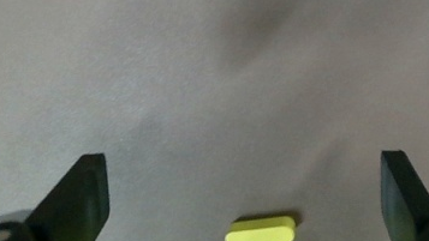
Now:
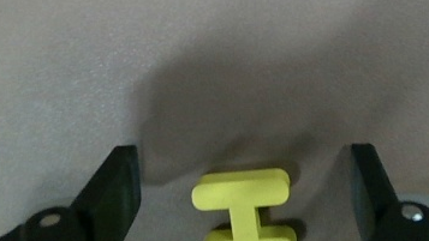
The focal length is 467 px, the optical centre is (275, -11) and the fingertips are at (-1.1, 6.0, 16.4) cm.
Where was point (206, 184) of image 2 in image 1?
[235, 229]
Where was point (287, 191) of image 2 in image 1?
[293, 233]
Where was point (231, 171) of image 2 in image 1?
[253, 219]
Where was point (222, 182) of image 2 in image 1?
[247, 230]
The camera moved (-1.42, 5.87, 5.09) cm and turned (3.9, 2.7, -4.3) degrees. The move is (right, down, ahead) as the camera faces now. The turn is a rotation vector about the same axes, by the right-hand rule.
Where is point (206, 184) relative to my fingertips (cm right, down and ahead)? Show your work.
Match in image 1: (235, 229)
Lens distortion: small
With the camera's turn undone = (235, 229) rotated by (-3.9, -2.7, 4.3) degrees = (191, 268)
Shift in y = 268 - 184 = 84 px
Pixels from centre = 268 - (-11) = 279 px
Depth = (focal length * move down - pixels from centre * move ahead) / shift = (467 * 5.87 - 279 * 5.09) / 84 = (2741.29 - 1420.11) / 84 = 1321.18 / 84 = 15.7 cm
Right of the camera = (x - centre x) * depth / focal length = (206 - 275) * 15.7 / 467 = -2.3 cm
Down from the camera = (y - centre y) * depth / focal length = (184 - (-11)) * 15.7 / 467 = 6.6 cm
From the fingertips = (right, down, depth) - fingertips = (-2.3, 6.6, 15.7) - (-1.1, 6.0, 16.4) = (-1.2, 0.6, -0.7) cm
Between the fingers? yes
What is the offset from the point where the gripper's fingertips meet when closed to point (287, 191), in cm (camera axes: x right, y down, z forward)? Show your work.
Match in image 1: (293, 233)
Lens distortion: small
With the camera's turn undone = (293, 233) rotated by (-3.9, -2.7, 4.3) degrees = (251, 275)
Shift in y = 275 - 191 = 84 px
Pixels from centre = 275 - (-11) = 286 px
Depth = (focal length * move down - pixels from centre * move ahead) / shift = (467 * 5.87 - 286 * 5.09) / 84 = (2741.29 - 1455.74) / 84 = 1285.55 / 84 = 15.3 cm
Right of the camera = (x - centre x) * depth / focal length = (287 - 275) * 15.3 / 467 = 0.4 cm
Down from the camera = (y - centre y) * depth / focal length = (191 - (-11)) * 15.3 / 467 = 6.6 cm
From the fingertips = (right, down, depth) - fingertips = (0.4, 6.6, 15.3) - (-1.1, 6.0, 16.4) = (1.5, 0.6, -1.1) cm
Between the fingers? yes
